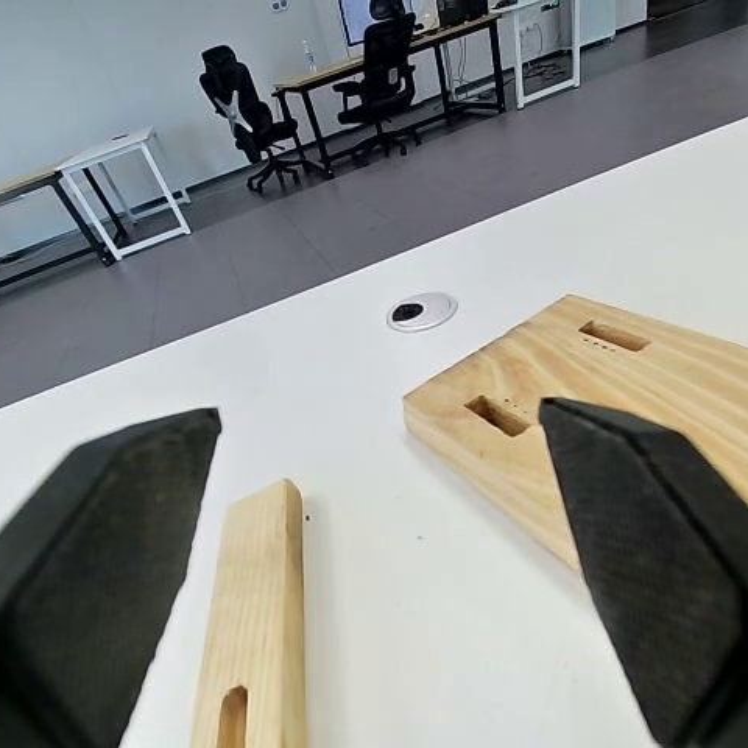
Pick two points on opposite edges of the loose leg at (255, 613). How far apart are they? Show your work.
Physical size ≈ 4.0 cm
Endpoints: (209, 613), (304, 613)
Size in pixels = 304 − 209 = 95 px
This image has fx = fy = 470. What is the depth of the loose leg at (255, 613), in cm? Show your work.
Distance from the camera = focal length × physical size ÷ size in pixels = 470 × 4.0 ÷ 95 = 19.8 cm
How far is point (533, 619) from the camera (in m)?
0.183
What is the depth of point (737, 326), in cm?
28.1
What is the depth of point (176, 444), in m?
0.081
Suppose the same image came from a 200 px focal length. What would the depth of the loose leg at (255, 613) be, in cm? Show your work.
Distance from the camera = focal length × physical size ÷ size in pixels = 200 × 4.0 ÷ 95 = 8.4 cm
